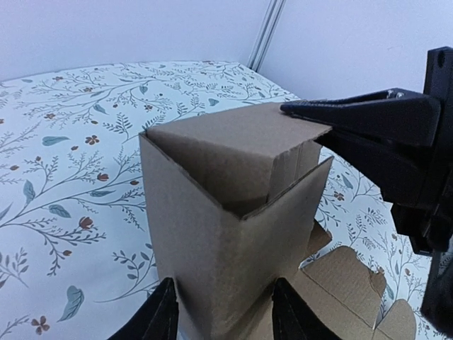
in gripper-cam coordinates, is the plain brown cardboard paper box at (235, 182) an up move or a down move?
Up
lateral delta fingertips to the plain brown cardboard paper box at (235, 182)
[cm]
Right: 0.3 centimeters
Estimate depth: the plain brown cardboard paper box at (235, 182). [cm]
Approx. 7.0 centimeters
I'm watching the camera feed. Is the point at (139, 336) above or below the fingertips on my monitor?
Below
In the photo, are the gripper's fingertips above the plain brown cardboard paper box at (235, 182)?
No
